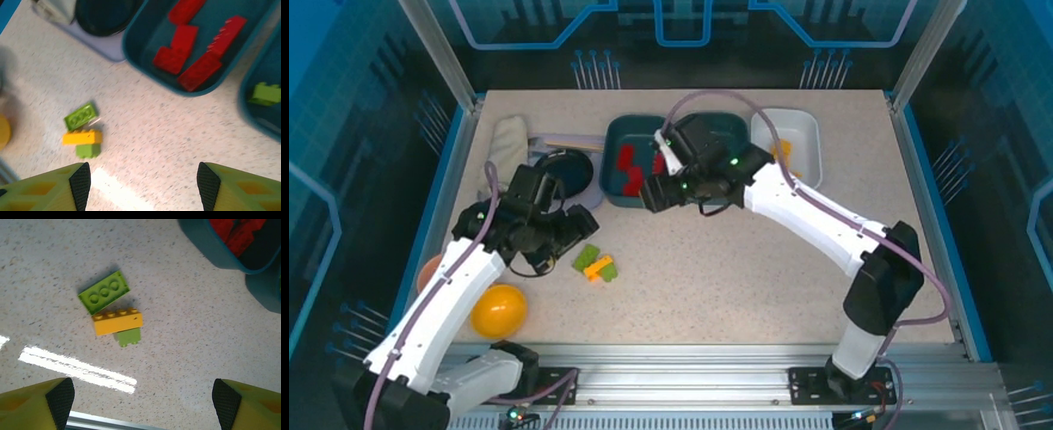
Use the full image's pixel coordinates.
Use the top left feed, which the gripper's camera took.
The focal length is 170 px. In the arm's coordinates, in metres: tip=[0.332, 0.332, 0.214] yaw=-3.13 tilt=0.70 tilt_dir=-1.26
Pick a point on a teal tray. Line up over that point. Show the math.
Teal tray: at (149, 35)
Going straight down, the gripper lands at: (172, 151)
Offset right in the image ≈ -0.030 m
Offset up in the image ≈ 0.203 m
Image right, in the arm's axes = (cos(yaw), sin(yaw)) = (cos(-3.13), sin(-3.13)) = (-1.000, -0.012)
Image up, in the arm's axes = (-sin(yaw), cos(yaw)) = (0.012, -1.000)
Move = offset right × image right + offset up × image up = -0.030 × (-1.000, -0.012) + 0.203 × (0.012, -1.000) = (0.032, -0.203) m
New position = tip + move = (0.332, 0.332) + (0.032, -0.203) = (0.364, 0.129) m
Length of the move = √(0.032² + (-0.203)²) = 0.206 m
Lined up to begin with (within 0.02 m)? 0.206 ≥ 0.02, so no
